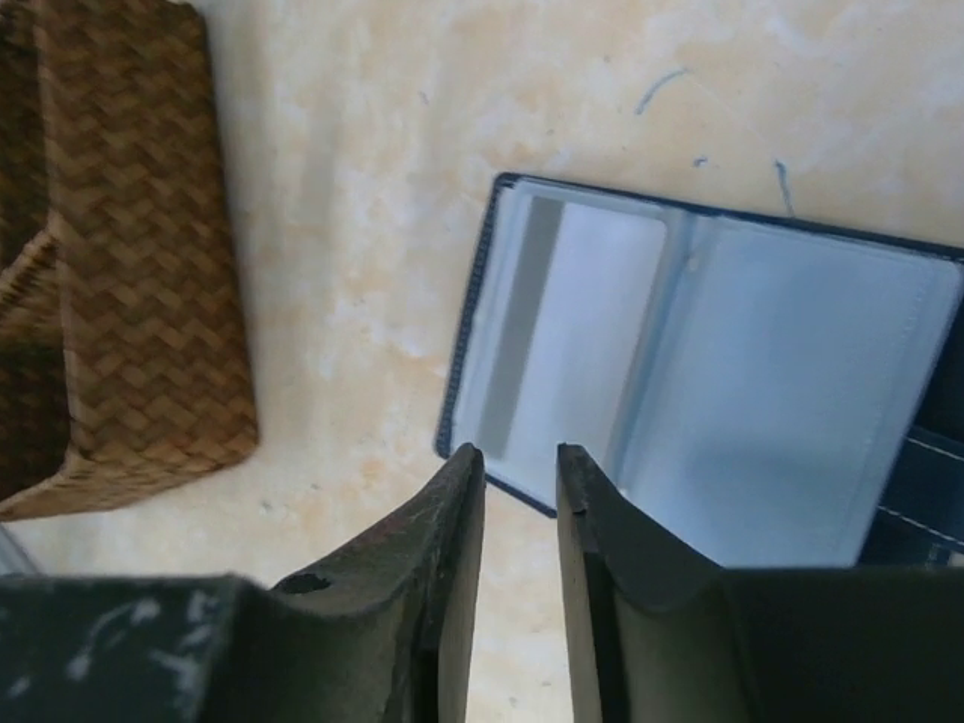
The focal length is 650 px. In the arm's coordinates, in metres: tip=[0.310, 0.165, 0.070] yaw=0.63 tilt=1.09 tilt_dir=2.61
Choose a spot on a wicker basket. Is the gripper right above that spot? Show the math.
Wicker basket: pixel (101, 368)
Where the gripper would land: (641, 447)
Error right in the image ≈ -0.227 m
Error up in the image ≈ 0.030 m
Image right, in the arm's axes = (cos(yaw), sin(yaw)) = (cos(0.63), sin(0.63)) = (0.808, 0.589)
Image up, in the arm's axes = (-sin(yaw), cos(yaw)) = (-0.589, 0.808)
Move = error right × image right + error up × image up = -0.227 × (0.808, 0.589) + 0.030 × (-0.589, 0.808) = (-0.201, -0.109) m
New position = tip + move = (0.310, 0.165) + (-0.201, -0.109) = (0.109, 0.056) m
Distance to move = √((-0.201)² + (-0.109)²) = 0.229 m
Lined up (within 0.02 m)? 0.229 ≥ 0.02, so no
